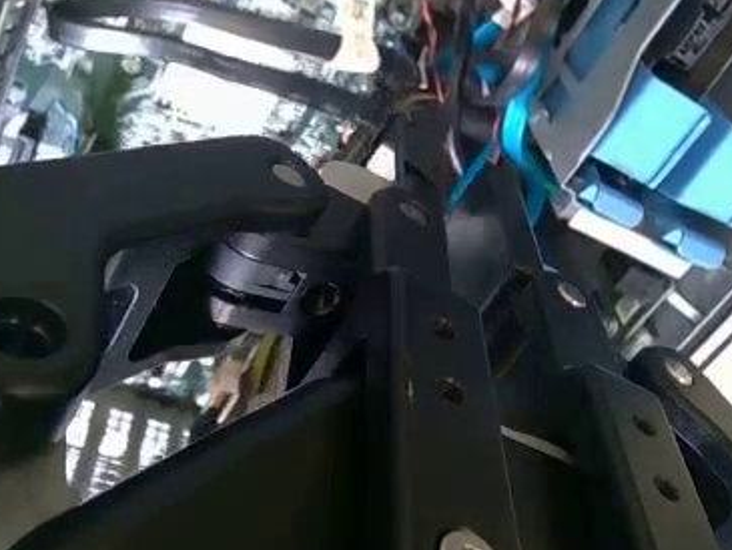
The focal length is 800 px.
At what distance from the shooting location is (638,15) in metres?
0.21

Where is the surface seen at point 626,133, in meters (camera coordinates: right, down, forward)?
(0.070, -0.038, 0.207)

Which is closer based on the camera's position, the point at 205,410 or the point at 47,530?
the point at 47,530

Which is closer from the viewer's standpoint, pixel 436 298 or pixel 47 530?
pixel 47 530

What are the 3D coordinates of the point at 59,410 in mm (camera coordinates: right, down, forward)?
(-25, 11, 68)

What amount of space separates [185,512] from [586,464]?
0.144ft

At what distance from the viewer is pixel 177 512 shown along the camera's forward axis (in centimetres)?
6.7

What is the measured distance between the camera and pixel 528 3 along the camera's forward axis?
25.5 cm

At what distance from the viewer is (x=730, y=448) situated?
101 mm

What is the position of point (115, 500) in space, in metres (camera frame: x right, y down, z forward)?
(-0.020, 0.018, 0.066)

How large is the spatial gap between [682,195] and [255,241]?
0.16 metres

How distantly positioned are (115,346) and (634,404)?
61 mm

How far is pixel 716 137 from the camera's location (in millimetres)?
213

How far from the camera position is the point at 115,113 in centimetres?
33.8

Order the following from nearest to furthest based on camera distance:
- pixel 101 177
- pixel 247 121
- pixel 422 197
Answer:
pixel 101 177 < pixel 422 197 < pixel 247 121

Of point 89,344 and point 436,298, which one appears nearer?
point 89,344

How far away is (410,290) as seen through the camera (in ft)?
0.32

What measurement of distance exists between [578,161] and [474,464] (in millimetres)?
153

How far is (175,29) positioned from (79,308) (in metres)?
0.14

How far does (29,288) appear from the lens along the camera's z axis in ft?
0.24

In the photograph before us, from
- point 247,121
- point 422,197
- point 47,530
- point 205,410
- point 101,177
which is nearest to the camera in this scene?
point 47,530

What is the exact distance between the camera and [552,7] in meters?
0.22
